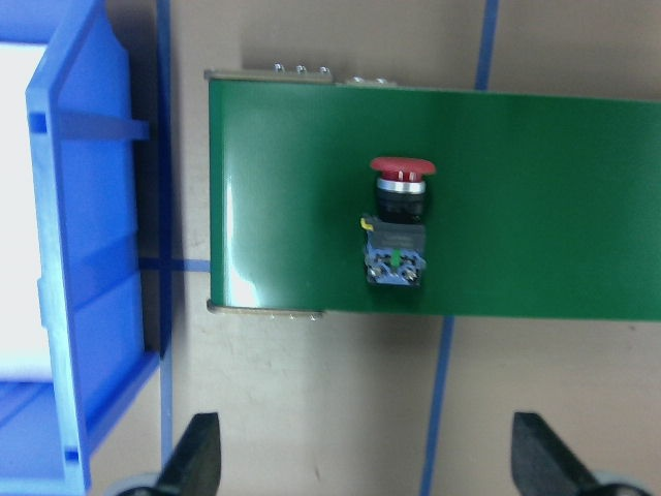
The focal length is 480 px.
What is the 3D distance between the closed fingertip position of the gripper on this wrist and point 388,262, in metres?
0.157

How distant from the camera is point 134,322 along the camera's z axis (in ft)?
1.254

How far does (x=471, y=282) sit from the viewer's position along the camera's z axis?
0.328m

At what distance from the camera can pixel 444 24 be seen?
353mm

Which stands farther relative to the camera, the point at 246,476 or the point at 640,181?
the point at 246,476

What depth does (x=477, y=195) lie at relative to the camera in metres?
0.316

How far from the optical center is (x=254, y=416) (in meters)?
0.427

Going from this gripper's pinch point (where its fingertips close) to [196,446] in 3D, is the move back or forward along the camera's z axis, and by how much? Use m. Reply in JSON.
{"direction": "back", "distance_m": 0.037}

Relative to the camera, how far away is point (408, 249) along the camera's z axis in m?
0.305

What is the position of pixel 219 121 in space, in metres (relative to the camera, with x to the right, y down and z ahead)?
(-0.071, -0.081, 0.301)

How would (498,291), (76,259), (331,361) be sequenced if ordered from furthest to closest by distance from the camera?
(331,361)
(498,291)
(76,259)

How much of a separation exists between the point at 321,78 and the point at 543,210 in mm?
169

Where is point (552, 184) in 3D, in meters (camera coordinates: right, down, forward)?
(0.144, -0.043, 0.315)

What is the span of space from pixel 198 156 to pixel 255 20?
0.358ft

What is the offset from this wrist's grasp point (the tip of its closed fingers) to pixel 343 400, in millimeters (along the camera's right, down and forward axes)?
(-3, 76, 264)

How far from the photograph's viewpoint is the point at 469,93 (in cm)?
30.0

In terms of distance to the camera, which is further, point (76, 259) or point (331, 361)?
point (331, 361)

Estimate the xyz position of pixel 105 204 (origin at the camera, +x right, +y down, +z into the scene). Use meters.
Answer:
(-0.152, -0.031, 0.320)

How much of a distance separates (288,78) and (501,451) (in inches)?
14.60

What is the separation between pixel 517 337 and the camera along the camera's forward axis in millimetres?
413

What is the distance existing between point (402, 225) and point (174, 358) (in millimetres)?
238

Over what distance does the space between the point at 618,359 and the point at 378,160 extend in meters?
0.290

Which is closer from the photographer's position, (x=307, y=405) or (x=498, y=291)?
(x=498, y=291)

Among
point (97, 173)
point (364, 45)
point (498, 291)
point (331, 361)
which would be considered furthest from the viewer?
point (331, 361)

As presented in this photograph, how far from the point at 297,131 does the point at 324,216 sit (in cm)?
5.7

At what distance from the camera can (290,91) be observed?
0.297 metres

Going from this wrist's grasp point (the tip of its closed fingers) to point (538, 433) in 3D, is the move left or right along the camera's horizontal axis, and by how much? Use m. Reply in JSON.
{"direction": "right", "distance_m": 0.043}
